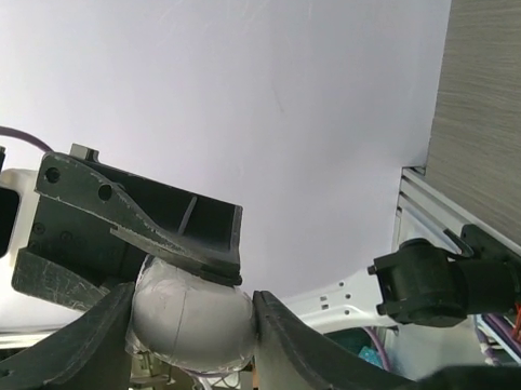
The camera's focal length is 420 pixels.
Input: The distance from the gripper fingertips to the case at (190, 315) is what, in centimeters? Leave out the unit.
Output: 2.5
